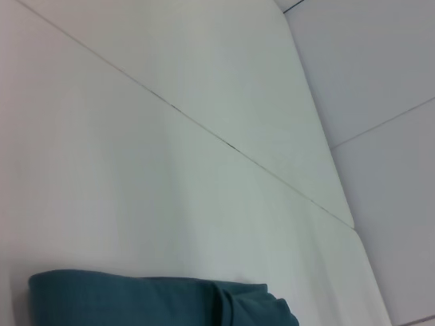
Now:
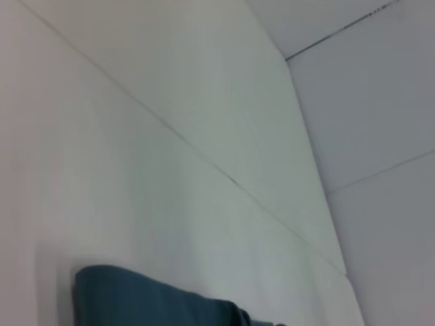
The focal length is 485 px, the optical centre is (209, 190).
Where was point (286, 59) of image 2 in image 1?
[284, 11]
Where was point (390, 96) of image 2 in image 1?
[393, 42]
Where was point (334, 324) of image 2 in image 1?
[341, 278]
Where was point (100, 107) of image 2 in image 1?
[83, 83]
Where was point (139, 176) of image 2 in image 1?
[130, 151]
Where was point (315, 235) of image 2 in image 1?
[320, 192]
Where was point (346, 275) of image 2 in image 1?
[354, 228]
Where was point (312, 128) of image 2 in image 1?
[314, 82]
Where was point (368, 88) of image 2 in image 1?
[369, 36]
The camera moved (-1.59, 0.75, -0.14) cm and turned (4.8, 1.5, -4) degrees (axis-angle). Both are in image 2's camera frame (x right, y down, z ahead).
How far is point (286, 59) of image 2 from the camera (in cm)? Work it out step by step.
Match in image 1: (284, 11)
Lens distortion: small
With the camera's turn undone = (284, 11) rotated by (-4.8, -1.5, 4) degrees = (280, 61)
Disparity in x = 280 - 286 = -6 px, too small to triangulate
Depth by eye ≈ 118.6 cm
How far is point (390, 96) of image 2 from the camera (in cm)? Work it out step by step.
Match in image 1: (393, 42)
Lens distortion: small
With the camera's turn undone = (393, 42) rotated by (-4.8, -1.5, 4) degrees = (383, 99)
Disparity in x = 383 - 390 = -7 px, too small to triangulate
Depth by eye ≈ 101.0 cm
